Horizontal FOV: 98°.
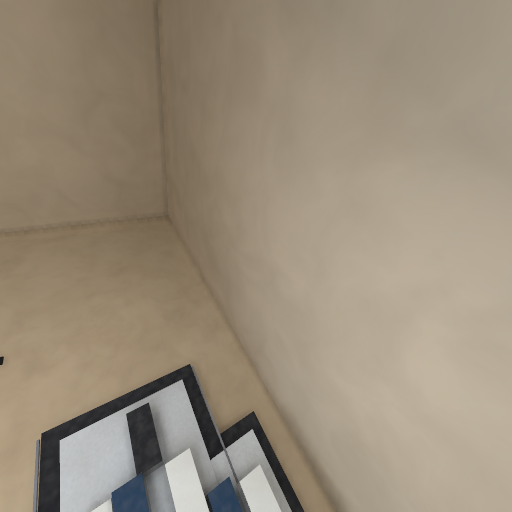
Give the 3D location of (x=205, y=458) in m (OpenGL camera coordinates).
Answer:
(-0.291, -1.166, -1.268)

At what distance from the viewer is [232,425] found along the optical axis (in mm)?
1449

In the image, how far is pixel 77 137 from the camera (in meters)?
2.246

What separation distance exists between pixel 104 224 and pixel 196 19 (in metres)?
2.397

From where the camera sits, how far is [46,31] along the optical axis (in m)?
1.760

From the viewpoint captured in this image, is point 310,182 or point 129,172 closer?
point 310,182

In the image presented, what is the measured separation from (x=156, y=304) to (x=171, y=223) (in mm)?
1435

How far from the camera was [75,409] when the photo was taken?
1.412m

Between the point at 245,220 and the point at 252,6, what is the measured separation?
103.6 centimetres

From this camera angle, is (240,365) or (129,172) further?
(129,172)

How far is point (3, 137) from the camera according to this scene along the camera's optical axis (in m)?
1.985

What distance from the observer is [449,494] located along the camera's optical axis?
0.747 m

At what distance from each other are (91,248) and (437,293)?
303.1 centimetres

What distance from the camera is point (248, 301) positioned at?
1699mm

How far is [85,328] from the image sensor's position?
1.809m

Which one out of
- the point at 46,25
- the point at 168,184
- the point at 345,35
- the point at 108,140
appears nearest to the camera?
the point at 345,35

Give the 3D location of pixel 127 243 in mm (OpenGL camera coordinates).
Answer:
(-1560, 152, -2673)

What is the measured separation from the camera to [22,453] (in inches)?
48.23

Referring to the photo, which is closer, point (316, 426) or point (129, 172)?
point (316, 426)

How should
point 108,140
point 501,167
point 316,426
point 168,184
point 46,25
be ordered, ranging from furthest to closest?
point 168,184 → point 108,140 → point 46,25 → point 316,426 → point 501,167

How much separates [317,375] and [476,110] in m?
1.214

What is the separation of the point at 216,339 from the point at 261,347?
1.610 feet

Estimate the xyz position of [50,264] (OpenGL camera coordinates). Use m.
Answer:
(-2.069, -0.086, -2.217)
